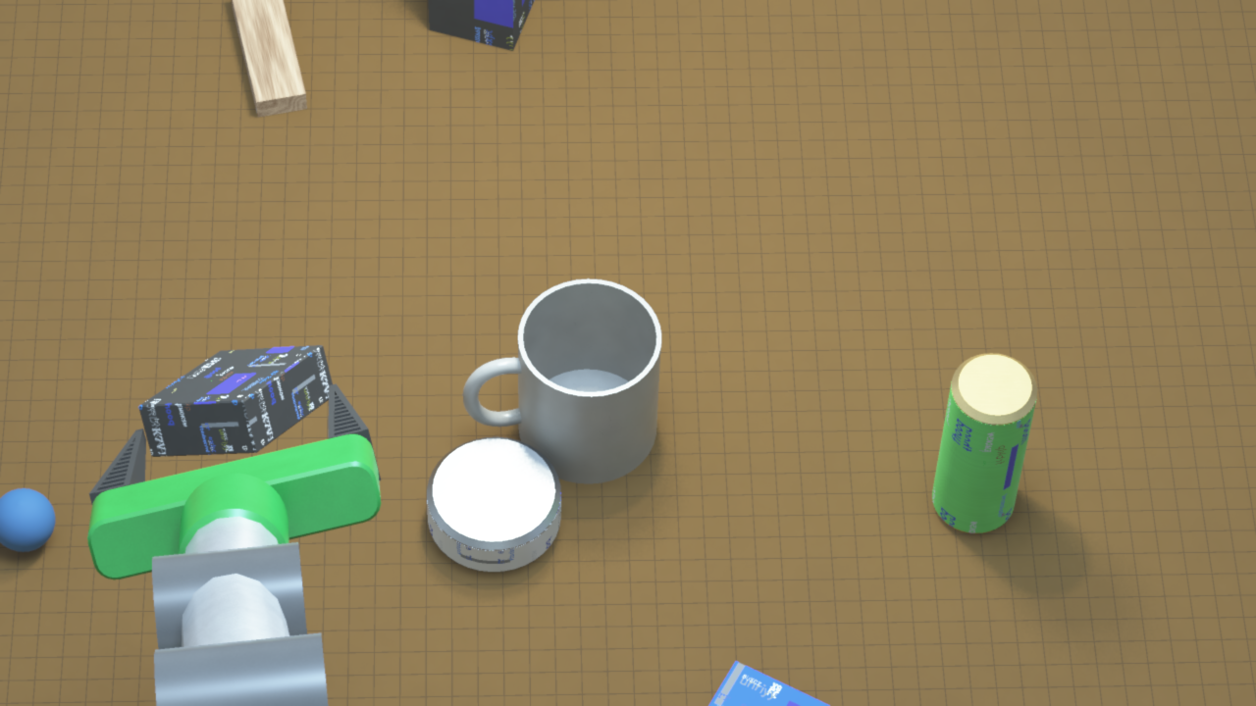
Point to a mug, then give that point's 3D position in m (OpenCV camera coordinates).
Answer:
[582, 357], at (-0.030, 0.003, 2.317)

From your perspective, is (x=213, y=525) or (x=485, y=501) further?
(x=485, y=501)

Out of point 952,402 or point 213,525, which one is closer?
point 213,525

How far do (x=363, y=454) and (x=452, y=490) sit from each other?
0.538 m

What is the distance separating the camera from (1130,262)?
2394 millimetres

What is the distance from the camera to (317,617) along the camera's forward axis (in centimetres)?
222.1

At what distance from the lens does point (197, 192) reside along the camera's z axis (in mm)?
2410

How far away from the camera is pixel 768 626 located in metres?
2.224

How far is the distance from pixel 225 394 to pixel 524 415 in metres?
0.450

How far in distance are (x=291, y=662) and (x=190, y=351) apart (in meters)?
1.004

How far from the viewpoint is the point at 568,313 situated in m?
2.273

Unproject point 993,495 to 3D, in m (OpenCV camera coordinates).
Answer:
(0.230, 0.090, 2.227)

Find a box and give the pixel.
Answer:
(236, 401)

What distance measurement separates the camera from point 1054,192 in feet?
7.962

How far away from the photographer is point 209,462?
228.5 cm

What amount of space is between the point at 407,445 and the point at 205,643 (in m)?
0.876

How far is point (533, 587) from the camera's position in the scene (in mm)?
2237

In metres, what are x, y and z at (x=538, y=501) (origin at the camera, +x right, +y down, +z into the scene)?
(-0.057, 0.094, 2.232)

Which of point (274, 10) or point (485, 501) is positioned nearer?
point (485, 501)
